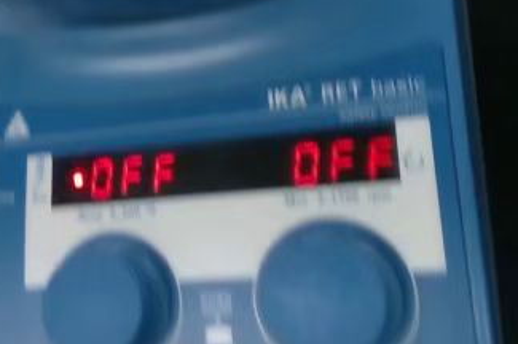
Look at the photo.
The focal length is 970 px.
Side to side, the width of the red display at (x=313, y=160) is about 1.3 centimeters.
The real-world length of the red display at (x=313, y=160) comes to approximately 10.3 centimeters.
